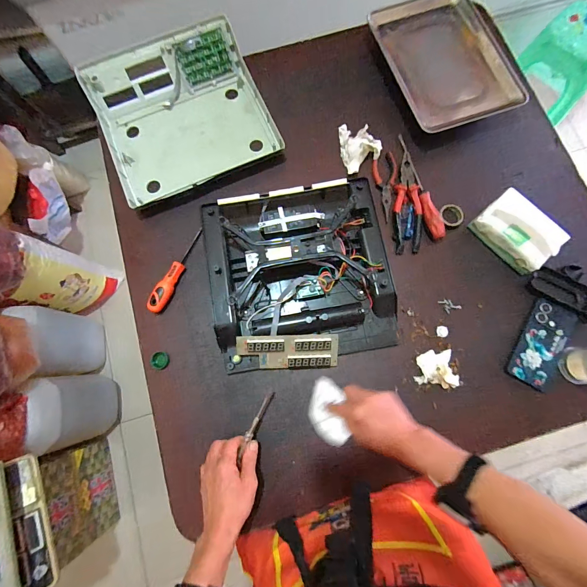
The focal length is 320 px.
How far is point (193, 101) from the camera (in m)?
0.653
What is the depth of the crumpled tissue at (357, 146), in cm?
68.0
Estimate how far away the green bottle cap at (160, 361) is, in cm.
60.1
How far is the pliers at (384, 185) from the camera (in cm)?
66.8
